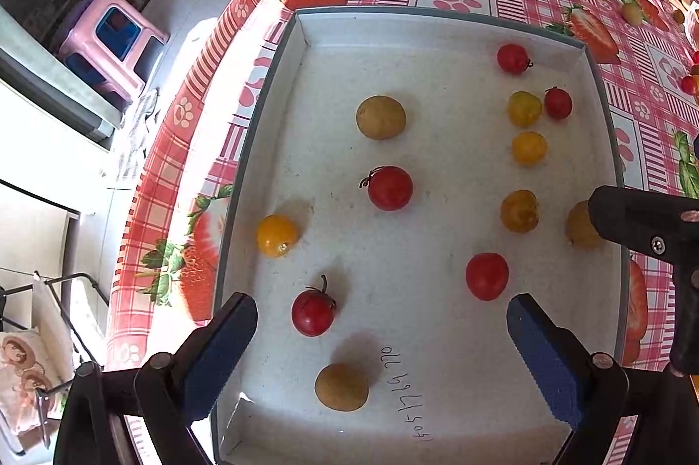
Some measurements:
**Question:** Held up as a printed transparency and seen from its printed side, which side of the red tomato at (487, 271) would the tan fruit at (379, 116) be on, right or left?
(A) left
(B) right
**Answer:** (A) left

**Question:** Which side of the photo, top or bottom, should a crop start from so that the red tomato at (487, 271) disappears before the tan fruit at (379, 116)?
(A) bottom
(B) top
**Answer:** (A) bottom

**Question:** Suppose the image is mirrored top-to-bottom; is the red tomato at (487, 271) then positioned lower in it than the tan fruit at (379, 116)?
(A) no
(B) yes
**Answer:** (A) no

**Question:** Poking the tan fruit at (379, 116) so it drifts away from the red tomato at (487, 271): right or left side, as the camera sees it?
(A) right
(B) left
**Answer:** (A) right

